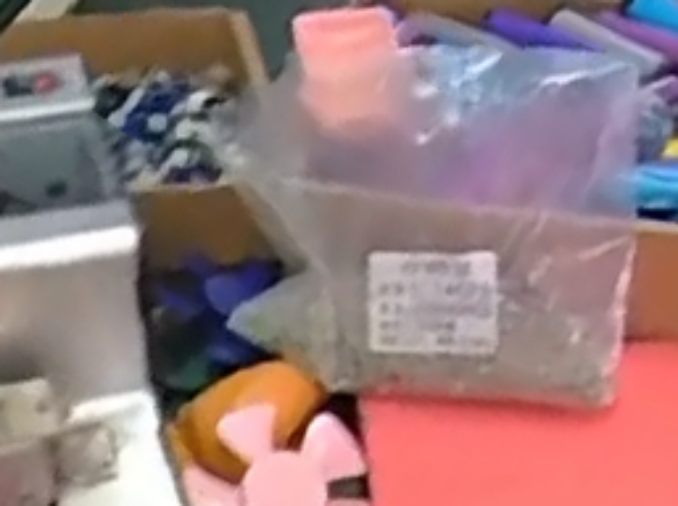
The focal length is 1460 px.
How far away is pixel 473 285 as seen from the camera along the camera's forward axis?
0.569 m

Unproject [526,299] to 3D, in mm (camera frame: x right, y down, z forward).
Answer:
(72, 18, 568)

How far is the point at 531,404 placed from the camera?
1.910ft

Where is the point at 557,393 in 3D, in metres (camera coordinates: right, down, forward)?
(0.086, 0.056, 0.580)

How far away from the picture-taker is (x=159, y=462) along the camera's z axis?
0.473 meters

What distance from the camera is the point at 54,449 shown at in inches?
17.91

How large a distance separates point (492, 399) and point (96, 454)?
0.179 metres

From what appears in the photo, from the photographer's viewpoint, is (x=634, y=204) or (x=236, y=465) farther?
(x=634, y=204)

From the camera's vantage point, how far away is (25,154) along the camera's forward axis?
52.5cm

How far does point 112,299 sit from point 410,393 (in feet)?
0.499

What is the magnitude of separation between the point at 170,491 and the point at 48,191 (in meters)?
0.130

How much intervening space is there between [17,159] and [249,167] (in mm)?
114

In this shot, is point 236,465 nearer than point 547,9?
Yes

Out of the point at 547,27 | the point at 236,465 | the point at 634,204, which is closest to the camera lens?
the point at 236,465

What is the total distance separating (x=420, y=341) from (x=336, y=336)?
0.039m

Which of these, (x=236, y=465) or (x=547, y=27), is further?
(x=547, y=27)

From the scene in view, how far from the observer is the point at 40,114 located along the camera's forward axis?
0.520m

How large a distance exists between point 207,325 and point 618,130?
0.640 ft

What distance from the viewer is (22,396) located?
1.497 ft

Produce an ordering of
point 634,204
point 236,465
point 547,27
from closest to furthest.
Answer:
point 236,465 → point 634,204 → point 547,27

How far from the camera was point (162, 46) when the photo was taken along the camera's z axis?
29.79 inches

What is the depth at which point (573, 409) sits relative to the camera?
1.908 ft

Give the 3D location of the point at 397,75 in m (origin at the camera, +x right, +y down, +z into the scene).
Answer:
(0.022, -0.068, 0.566)
